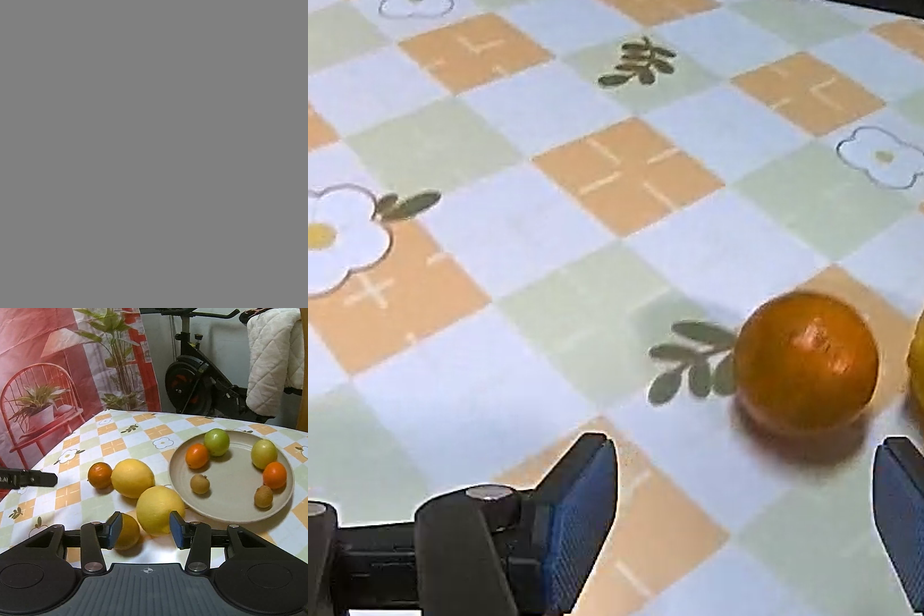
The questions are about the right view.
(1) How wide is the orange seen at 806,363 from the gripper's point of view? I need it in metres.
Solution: Approx. 0.044 m.
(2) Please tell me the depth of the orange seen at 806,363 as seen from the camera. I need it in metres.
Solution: Approx. 0.236 m.
